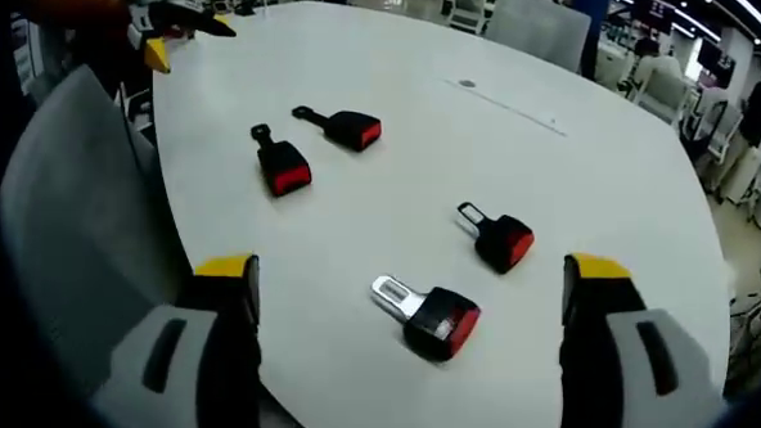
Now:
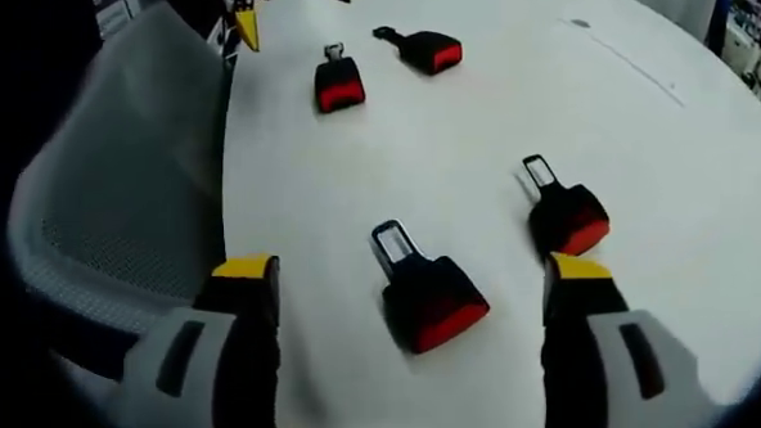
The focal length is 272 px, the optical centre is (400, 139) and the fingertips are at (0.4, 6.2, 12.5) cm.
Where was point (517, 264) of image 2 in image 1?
[480, 283]
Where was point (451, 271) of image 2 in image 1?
[448, 295]
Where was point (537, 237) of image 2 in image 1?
[488, 260]
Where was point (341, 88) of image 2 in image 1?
[291, 172]
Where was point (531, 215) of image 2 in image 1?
[476, 246]
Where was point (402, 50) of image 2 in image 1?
[327, 130]
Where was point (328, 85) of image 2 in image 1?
[278, 171]
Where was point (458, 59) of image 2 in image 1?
[378, 135]
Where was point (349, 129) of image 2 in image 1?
[306, 209]
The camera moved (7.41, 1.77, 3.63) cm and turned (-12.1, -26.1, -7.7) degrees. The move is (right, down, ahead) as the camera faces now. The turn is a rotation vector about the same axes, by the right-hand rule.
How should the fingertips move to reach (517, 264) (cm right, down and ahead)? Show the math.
In image 1: (480, 283)
Lens distortion: too large to triangulate
Depth ≈ 15.4 cm
Right of the camera ≈ 7.7 cm
Down from the camera ≈ 8.3 cm
Offset = (right, down, depth) - fingertips = (7.7, 8.3, 15.4) - (0.4, 6.2, 12.5) = (7.3, 2.1, 2.9) cm
Between the fingers? no
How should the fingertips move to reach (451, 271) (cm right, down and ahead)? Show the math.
In image 1: (448, 295)
Lens distortion: large, but it mostly cancels out here
Without the rotation = (448, 295) rotated by (12.1, 26.1, 7.7) degrees = (563, 260)
Disparity in x = 563 - 451 = 112 px
Pixels from centre = 563 - 400 = 163 px
Depth = (focal length × move right - pixels from centre × move ahead) / disparity = (272 × 7.41 - 163 × 3.63) / 112 = (2015.52 - 591.69) / 112 = 1423.83 / 112 = 12.7 cm
Right of the camera ≈ 2.7 cm
Down from the camera ≈ 6.8 cm
Offset = (right, down, depth) - fingertips = (2.7, 6.8, 12.7) - (0.4, 6.2, 12.5) = (2.3, 0.6, 0.2) cm
Between the fingers? maybe
